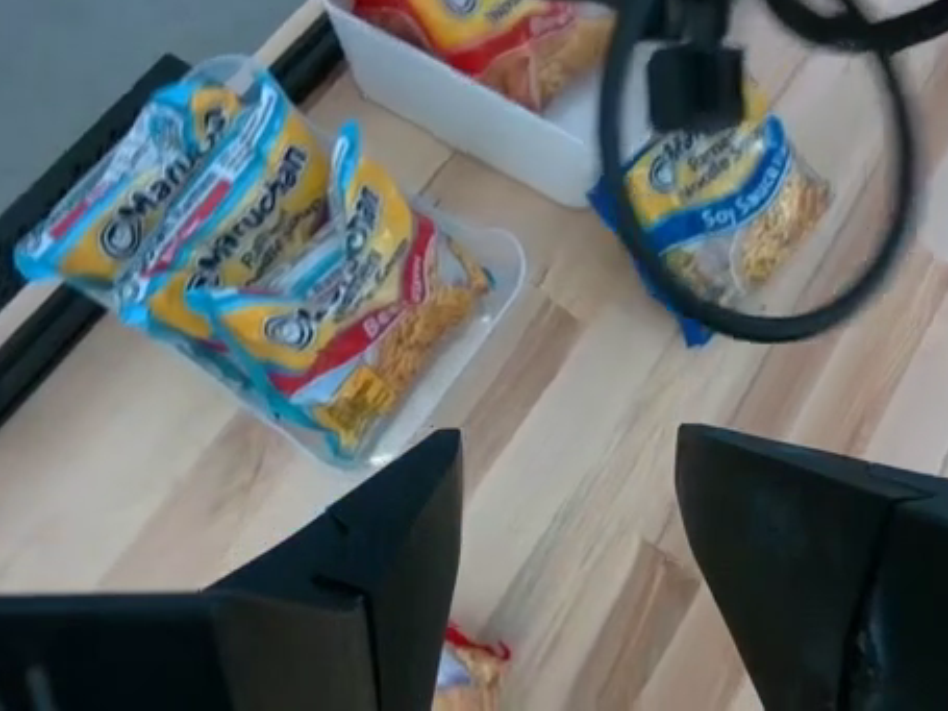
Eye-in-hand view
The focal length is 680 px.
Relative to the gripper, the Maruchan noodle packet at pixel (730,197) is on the right.
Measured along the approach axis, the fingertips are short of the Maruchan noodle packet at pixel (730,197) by 11.3 in.
